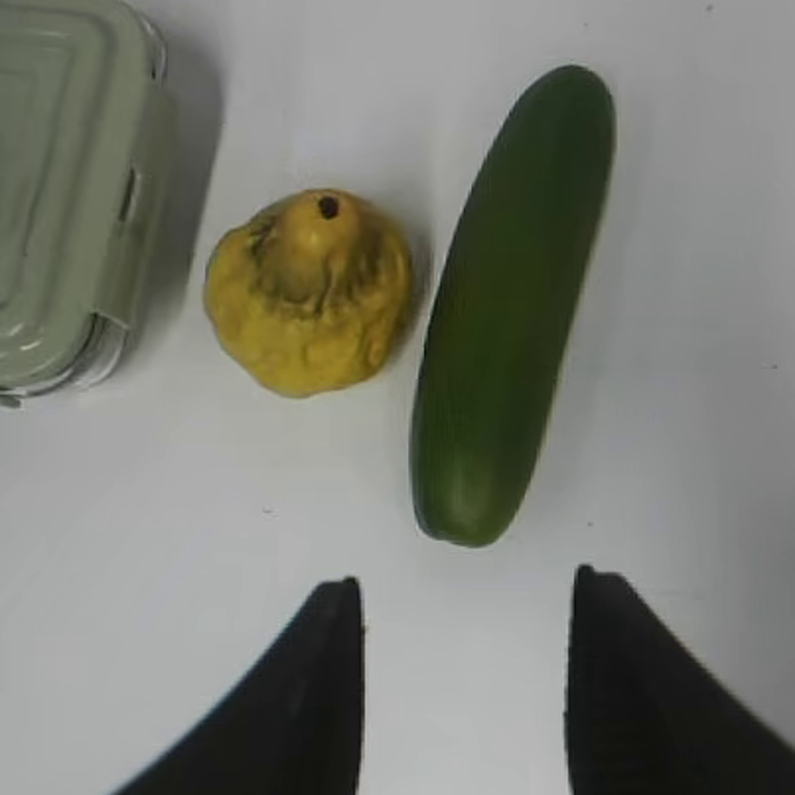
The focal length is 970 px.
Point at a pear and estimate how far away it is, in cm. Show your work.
Pixel: (312, 296)
Opposite edges: (217, 334), (410, 254)
Span in pixels = √((410 − 217)² + (334 − 254)²) = 209 px
Actual span ≈ 6.8 cm
Distance from the camera = focal length × actual span ÷ span in pixels = 970 × 6.8 ÷ 209 = 31.6 cm
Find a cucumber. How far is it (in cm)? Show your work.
Pixel: (515, 296)
Opposite edges: (445, 539), (568, 66)
Span in pixels = √((568 − 445)² + (539 − 66)²) = 489 px
Actual span ≈ 17.2 cm
Distance from the camera = focal length × actual span ÷ span in pixels = 970 × 17.2 ÷ 489 = 34.1 cm
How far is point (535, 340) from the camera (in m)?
0.318
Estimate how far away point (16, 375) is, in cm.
30.7
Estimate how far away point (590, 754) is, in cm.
10.5
